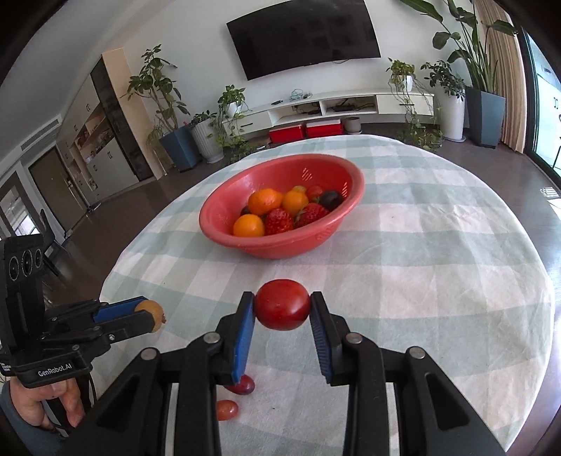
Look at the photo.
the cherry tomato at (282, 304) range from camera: 0.10 meters.
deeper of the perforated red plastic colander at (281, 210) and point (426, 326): The perforated red plastic colander at (281, 210).
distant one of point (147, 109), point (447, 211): Point (147, 109).
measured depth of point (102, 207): 3.13 meters.
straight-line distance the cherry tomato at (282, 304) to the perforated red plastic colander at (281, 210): 0.15 meters.
